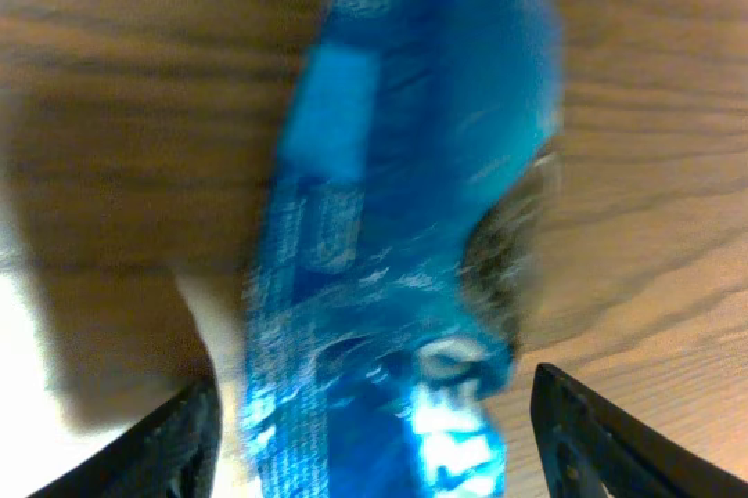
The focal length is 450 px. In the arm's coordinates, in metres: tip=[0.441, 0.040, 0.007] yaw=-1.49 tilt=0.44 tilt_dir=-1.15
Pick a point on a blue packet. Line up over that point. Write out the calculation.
Blue packet: pixel (348, 371)
Spot straight below the gripper: (360, 411)
Gap right in the picture ≈ -0.002 m
Gap up in the picture ≈ 0.009 m
Picture right, in the arm's axes = (cos(yaw), sin(yaw)) = (cos(-1.49), sin(-1.49)) = (0.081, -0.997)
Picture up, in the arm's axes = (-sin(yaw), cos(yaw)) = (0.997, 0.081)
Move = gap right · picture right + gap up · picture up = -0.002 · (0.081, -0.997) + 0.009 · (0.997, 0.081) = (0.009, 0.003) m
Target = tip + move = (0.441, 0.040) + (0.009, 0.003) = (0.450, 0.043) m
Length of the move = √(0.009² + 0.003²) = 0.009 m
Lined up before the move (within 0.02 m)? 0.009 < 0.02, so yes
